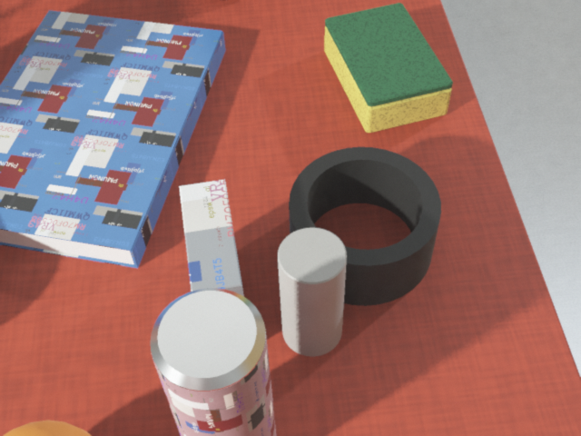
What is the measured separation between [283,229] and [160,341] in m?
0.217

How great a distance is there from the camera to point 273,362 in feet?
1.576

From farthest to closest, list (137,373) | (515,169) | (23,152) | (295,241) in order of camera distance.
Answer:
(515,169)
(23,152)
(137,373)
(295,241)

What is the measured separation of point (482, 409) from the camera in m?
0.458

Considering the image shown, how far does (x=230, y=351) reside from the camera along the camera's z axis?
336mm

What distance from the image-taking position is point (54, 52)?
63.9 cm

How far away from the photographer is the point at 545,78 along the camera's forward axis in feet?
6.456

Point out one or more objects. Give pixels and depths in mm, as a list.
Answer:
- book (98, 132): 579 mm
- cylinder (311, 290): 419 mm

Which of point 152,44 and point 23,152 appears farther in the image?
point 152,44

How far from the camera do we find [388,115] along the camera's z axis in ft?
1.937

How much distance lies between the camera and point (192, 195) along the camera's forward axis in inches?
18.36

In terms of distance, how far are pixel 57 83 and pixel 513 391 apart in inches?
16.55

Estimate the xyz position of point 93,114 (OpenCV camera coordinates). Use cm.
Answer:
(-15.5, -8.1, 59.1)

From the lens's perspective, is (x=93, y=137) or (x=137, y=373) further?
(x=93, y=137)

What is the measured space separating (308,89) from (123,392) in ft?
0.975

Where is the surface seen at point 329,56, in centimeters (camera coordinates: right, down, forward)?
(3.4, -13.9, 64.8)

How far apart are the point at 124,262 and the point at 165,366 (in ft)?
0.676

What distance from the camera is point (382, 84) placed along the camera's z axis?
1.917ft
